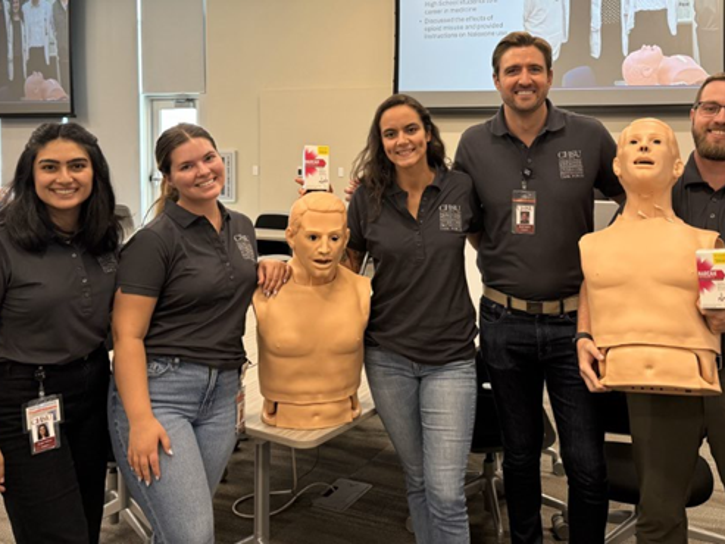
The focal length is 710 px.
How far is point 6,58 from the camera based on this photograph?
965cm

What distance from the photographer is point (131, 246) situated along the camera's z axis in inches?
73.1

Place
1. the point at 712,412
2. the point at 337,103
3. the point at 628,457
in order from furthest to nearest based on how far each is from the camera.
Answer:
1. the point at 337,103
2. the point at 628,457
3. the point at 712,412

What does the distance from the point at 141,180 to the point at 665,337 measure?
27.9 feet

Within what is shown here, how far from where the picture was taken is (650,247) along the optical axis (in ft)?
5.89

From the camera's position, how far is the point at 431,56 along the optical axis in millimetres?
7373

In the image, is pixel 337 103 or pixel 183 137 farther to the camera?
pixel 337 103

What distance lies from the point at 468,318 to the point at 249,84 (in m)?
7.09

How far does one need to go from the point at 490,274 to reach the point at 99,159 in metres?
1.14

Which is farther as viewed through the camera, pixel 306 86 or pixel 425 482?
pixel 306 86

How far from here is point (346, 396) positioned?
2202 mm

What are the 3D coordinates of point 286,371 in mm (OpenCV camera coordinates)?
(-228, 297, 2141)

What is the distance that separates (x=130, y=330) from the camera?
1801 millimetres

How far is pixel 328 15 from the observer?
8015 millimetres

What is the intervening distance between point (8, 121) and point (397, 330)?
955 centimetres

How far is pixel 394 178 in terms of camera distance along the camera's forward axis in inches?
83.9

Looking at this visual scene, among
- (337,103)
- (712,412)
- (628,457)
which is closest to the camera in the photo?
(712,412)

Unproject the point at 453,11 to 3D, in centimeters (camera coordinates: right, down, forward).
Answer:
(93, -266, 722)

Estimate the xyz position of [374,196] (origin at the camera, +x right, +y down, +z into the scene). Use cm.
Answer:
(4, -23, 212)

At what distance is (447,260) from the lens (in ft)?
6.70

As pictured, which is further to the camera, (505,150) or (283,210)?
(283,210)

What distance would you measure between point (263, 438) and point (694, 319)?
4.20ft

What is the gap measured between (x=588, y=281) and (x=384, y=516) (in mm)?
1580
